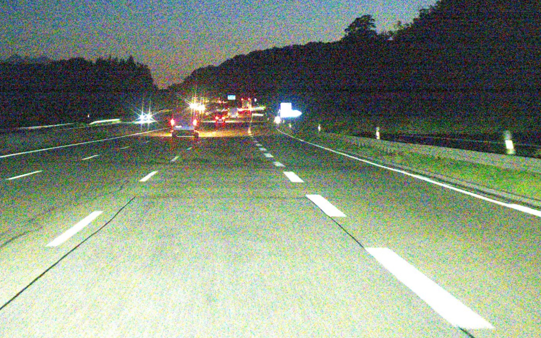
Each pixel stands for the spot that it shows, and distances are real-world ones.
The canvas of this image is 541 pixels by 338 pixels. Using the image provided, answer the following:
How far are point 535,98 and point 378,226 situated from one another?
172 feet

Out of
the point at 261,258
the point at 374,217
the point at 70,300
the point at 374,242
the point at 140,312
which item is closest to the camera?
the point at 140,312

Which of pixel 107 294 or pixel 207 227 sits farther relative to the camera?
pixel 207 227

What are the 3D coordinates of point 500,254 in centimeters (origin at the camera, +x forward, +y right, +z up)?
(1639, 277, -102)

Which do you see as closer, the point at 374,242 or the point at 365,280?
the point at 365,280

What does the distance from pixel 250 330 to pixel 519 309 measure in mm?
2605

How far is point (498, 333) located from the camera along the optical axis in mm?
10125

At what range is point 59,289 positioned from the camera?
40.8ft

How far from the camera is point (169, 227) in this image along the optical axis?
19636mm

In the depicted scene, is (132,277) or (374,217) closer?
(132,277)

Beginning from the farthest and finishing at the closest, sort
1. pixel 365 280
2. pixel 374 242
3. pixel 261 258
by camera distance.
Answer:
1. pixel 374 242
2. pixel 261 258
3. pixel 365 280

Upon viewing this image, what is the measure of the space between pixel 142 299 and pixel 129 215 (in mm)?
10445

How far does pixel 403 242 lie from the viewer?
1757 centimetres

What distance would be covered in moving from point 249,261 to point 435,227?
18.8 feet

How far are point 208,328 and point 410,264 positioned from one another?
5.29m

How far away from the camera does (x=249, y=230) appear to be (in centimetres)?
1922

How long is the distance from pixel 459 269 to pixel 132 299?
424 centimetres

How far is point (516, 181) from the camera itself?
29.7 metres

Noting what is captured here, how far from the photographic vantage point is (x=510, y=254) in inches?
642

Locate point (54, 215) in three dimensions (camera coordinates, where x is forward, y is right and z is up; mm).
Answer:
(22195, -3553, -757)

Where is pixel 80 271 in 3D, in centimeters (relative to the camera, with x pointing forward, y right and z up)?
(1384, -195, -105)

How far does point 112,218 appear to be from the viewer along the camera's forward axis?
21278mm

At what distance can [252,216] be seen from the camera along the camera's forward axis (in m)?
22.3
